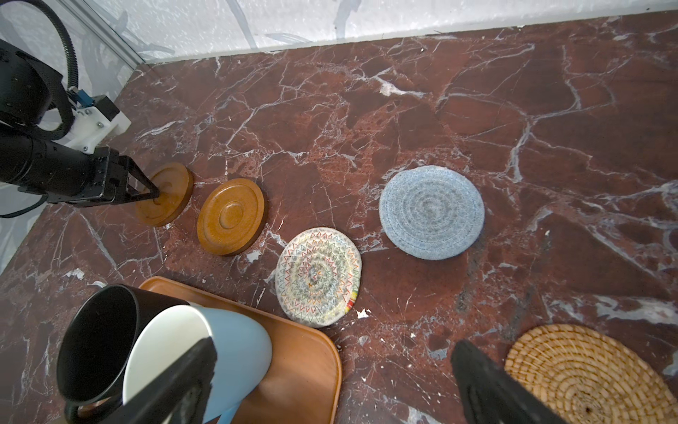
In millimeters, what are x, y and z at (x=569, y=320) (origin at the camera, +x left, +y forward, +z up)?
(-205, 204, -85)

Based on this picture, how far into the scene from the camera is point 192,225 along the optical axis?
0.367m

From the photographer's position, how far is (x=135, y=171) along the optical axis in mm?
357

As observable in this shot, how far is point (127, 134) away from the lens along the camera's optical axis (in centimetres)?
51.8

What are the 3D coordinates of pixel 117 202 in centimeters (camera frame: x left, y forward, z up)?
(28.8, 32.4, 1.4)

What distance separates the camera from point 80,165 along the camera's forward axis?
0.977 feet

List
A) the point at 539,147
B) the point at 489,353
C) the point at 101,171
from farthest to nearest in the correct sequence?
the point at 101,171 > the point at 539,147 > the point at 489,353

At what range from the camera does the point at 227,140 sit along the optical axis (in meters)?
0.414

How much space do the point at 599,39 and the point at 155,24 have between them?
79.6 cm

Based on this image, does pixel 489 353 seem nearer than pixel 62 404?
Yes

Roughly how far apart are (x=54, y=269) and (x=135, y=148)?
24.5 centimetres

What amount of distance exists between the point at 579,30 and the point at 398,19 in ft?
0.781

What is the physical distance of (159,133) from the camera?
483mm

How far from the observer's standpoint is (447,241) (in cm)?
24.8

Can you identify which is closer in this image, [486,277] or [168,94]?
[486,277]

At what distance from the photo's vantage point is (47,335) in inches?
14.69

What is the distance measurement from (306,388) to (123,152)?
1.831 ft

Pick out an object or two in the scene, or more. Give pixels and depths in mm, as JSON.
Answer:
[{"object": "rattan coaster", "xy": [587, 375], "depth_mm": 188}, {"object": "tray", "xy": [304, 366], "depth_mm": 248}]
